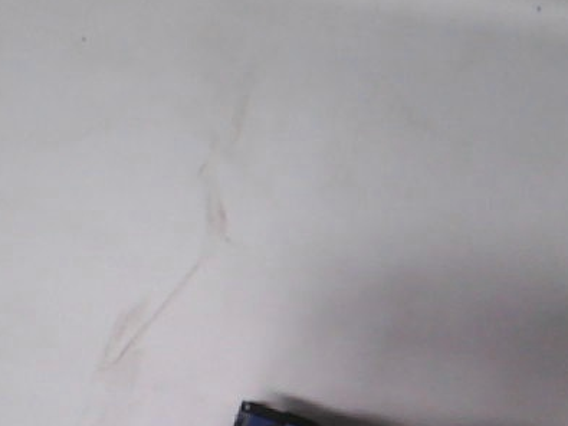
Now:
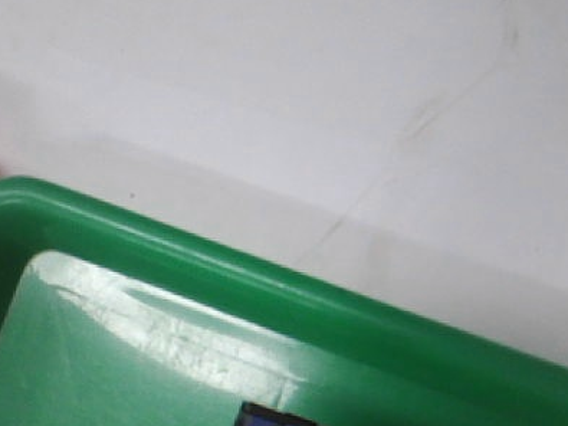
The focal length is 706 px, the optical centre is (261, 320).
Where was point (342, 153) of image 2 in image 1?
[34, 393]
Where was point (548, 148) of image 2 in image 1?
[283, 355]
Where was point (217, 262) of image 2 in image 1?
out of view
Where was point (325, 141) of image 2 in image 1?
[11, 381]
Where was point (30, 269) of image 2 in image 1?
out of view
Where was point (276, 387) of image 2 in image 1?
out of view
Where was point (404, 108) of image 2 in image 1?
[102, 325]
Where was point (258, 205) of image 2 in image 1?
out of view
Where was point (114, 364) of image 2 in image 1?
out of view
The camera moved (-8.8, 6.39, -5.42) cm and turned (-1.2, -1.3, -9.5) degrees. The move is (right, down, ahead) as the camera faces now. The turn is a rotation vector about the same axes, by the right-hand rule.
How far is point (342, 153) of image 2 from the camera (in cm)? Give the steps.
Match in image 1: (34, 393)
Lens distortion: small
Without the rotation = (34, 393) rotated by (1.2, 1.3, 9.5) degrees = (44, 341)
Shift in x = 44 - 342 = -298 px
Pixels from centre = 44 - 261 = -217 px
Depth = (focal length * move right - pixels from centre * move ahead) / shift = (706 * (-8.8) - (-217) * (-5.42)) / (-298) = (-6212.8 - 1176.14) / (-298) = -7388.94 / (-298) = 24.8 cm
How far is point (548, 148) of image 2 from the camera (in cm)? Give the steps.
Match in image 1: (283, 355)
Lens distortion: small
Without the rotation = (283, 355) rotated by (1.2, 1.3, 9.5) degrees = (294, 345)
Shift in x = 294 - 548 = -254 px
Pixels from centre = 294 - 261 = 33 px
Depth = (focal length * move right - pixels from centre * move ahead) / shift = (706 * (-8.8) - 33 * (-5.42)) / (-254) = (-6212.8 - (-178.86)) / (-254) = -6033.94 / (-254) = 23.8 cm
